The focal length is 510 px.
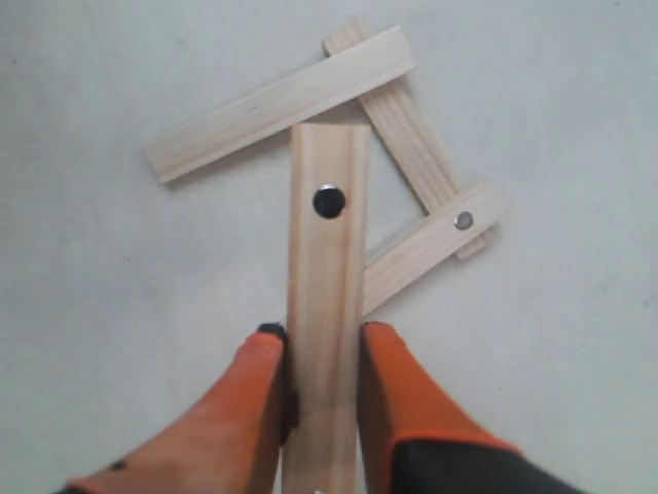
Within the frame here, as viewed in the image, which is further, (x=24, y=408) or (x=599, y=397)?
(x=599, y=397)

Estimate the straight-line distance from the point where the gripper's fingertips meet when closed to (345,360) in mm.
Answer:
19

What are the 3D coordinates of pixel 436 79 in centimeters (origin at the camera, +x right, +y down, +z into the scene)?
(4.5, -6.0, 21.2)

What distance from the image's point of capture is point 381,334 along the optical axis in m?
0.108

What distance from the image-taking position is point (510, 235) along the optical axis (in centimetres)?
22.8

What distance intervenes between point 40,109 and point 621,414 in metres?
0.291

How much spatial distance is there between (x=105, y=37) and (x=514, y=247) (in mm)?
189

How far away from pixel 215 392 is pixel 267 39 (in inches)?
6.08

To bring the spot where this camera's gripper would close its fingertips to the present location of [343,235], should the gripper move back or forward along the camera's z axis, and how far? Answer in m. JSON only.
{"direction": "back", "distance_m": 0.018}

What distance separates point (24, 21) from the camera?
0.612 ft

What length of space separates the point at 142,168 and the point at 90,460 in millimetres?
124

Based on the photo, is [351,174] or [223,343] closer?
[351,174]

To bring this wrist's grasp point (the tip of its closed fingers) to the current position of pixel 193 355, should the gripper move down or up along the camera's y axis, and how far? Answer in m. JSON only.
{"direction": "down", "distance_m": 0.023}

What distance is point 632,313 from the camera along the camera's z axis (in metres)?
0.243

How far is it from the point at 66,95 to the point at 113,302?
82 mm

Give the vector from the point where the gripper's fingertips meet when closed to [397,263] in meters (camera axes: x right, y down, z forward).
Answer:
(0.029, -0.016, 0.089)

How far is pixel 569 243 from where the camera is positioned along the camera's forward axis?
0.233 m

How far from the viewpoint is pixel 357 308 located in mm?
106

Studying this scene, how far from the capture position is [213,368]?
0.708 feet

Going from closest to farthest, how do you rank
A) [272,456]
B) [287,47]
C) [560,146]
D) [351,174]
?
[272,456] → [351,174] → [287,47] → [560,146]

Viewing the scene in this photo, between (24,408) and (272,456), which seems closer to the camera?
(272,456)

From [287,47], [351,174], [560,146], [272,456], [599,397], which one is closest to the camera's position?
[272,456]

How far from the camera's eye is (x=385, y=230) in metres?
0.218

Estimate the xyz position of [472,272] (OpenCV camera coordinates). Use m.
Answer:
(0.065, 0.021, 0.227)

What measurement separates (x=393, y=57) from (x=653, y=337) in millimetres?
184

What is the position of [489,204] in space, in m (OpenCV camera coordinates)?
(0.068, -0.009, 0.212)

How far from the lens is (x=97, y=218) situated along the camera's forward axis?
0.200 m
